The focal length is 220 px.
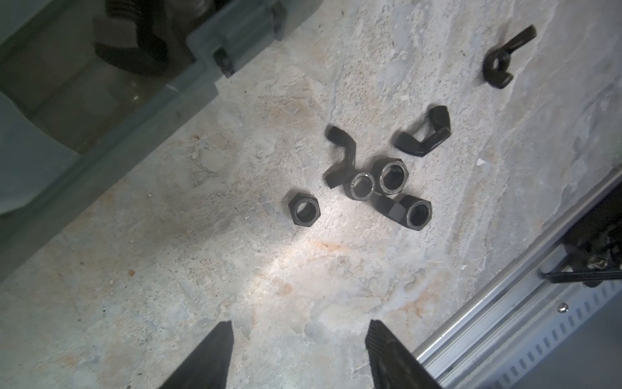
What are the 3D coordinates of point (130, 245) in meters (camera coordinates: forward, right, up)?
(0.125, -0.099, -0.022)

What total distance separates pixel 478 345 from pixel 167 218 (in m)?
0.298

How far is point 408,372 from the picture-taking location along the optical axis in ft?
0.207

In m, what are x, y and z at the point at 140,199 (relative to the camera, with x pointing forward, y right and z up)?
(0.121, -0.090, 0.003)

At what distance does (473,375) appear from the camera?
22.3 cm

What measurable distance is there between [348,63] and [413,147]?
6.3 cm

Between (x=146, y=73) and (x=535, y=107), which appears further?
(x=535, y=107)

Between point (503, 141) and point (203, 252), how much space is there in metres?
0.228

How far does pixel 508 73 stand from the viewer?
0.146 m

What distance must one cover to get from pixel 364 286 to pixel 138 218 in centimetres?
15.8

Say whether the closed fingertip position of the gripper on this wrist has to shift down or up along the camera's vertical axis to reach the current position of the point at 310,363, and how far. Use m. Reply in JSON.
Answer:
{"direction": "down", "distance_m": 0.071}

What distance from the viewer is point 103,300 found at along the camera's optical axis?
130mm

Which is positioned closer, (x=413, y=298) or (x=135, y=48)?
(x=135, y=48)

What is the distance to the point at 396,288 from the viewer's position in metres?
0.178

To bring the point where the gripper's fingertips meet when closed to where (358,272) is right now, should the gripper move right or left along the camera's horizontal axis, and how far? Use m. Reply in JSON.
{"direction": "right", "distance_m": 0.042}

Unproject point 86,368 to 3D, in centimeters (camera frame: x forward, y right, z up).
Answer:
(13.7, -13.7, -9.7)

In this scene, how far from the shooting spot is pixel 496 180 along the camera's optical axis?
172 mm

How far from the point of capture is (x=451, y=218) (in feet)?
0.564

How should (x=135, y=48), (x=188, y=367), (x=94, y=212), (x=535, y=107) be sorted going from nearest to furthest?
(x=188, y=367), (x=135, y=48), (x=94, y=212), (x=535, y=107)

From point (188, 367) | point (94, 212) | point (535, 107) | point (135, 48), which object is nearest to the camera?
point (188, 367)

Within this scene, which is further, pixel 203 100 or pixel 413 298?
pixel 413 298

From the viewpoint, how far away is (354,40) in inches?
4.88

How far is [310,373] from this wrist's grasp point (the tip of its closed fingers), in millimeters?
118

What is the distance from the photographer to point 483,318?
0.209 meters

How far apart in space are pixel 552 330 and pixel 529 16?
0.288 m

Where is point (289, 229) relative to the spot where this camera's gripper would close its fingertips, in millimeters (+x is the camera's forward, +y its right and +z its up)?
(49, -8, 34)
